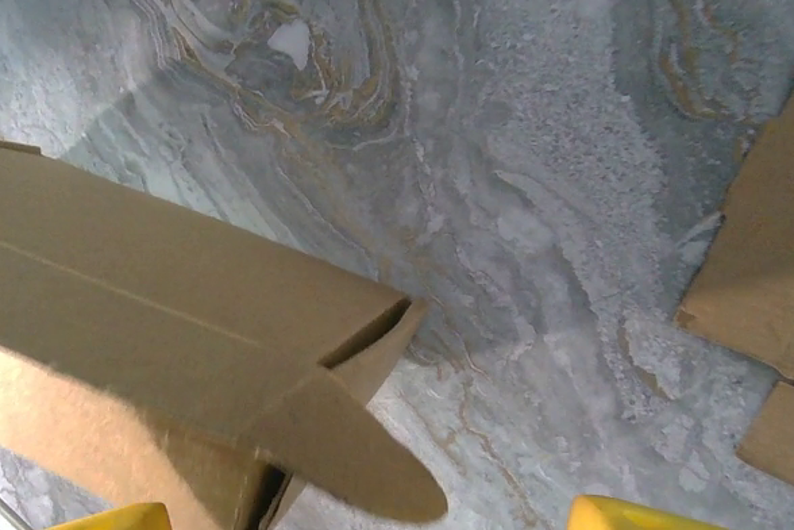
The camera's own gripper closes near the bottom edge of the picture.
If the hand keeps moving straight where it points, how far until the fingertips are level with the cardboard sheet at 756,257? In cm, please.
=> Roughly 12.4 centimetres.
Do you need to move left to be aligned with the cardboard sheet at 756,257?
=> No
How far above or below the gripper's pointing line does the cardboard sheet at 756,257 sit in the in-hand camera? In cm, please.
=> Just 0.9 centimetres up.
